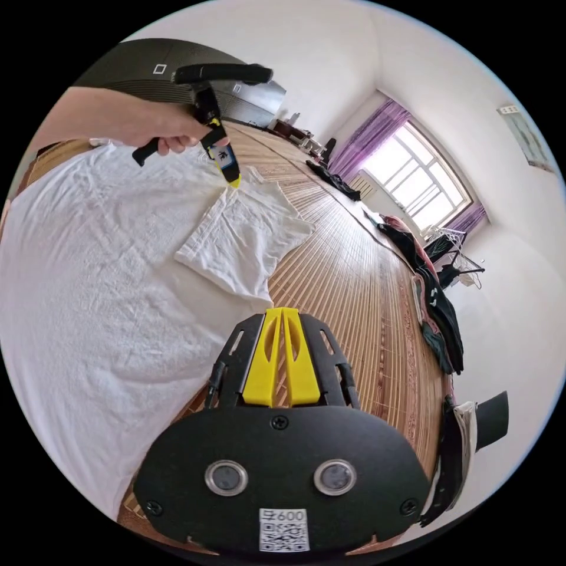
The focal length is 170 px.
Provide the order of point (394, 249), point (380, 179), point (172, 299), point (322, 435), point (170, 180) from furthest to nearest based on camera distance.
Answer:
point (380, 179) → point (394, 249) → point (170, 180) → point (172, 299) → point (322, 435)

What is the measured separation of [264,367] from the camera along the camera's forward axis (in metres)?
0.072

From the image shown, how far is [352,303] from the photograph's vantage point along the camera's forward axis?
32.6 centimetres

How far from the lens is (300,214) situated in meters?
0.399

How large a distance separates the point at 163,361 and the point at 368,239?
2.476 ft

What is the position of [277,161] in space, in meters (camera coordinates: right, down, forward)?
(-0.010, -0.532, 0.570)

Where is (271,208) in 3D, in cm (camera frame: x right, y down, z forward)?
(-1.7, -17.1, 32.5)

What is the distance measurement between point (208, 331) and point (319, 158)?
8.965ft

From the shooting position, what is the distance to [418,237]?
9.460 feet

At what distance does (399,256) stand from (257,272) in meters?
0.805

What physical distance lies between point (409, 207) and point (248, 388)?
14.081ft

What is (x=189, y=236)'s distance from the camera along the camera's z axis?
18.8 centimetres

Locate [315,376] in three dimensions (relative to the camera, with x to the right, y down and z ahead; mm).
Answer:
(16, 38, 67)

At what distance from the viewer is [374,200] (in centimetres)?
295.9

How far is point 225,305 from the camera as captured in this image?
0.172 metres

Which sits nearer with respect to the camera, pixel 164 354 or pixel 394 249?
pixel 164 354

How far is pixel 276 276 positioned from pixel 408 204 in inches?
163.11

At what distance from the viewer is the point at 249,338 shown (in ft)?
0.287

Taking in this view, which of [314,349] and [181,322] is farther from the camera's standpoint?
[181,322]

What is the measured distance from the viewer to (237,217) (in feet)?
0.833

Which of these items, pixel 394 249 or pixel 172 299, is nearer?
pixel 172 299

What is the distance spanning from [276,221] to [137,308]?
0.267m

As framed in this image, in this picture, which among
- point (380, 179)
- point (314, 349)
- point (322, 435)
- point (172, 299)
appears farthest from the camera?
point (380, 179)
